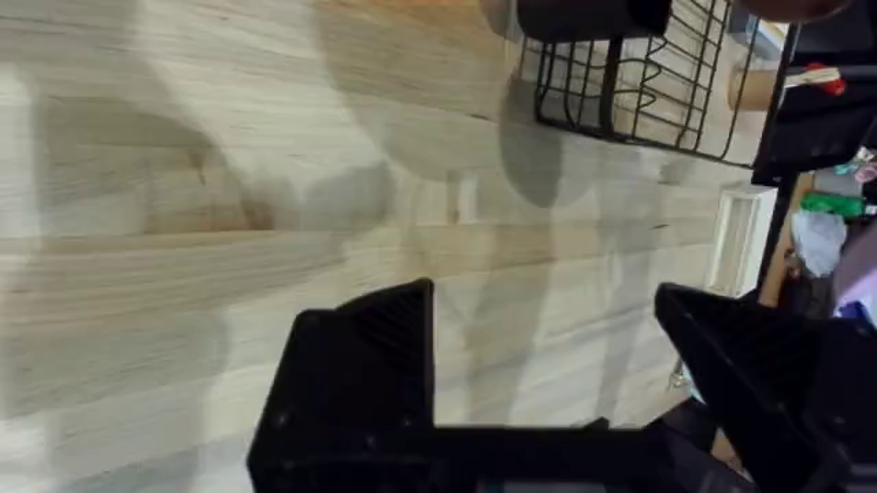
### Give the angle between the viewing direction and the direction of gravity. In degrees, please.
45

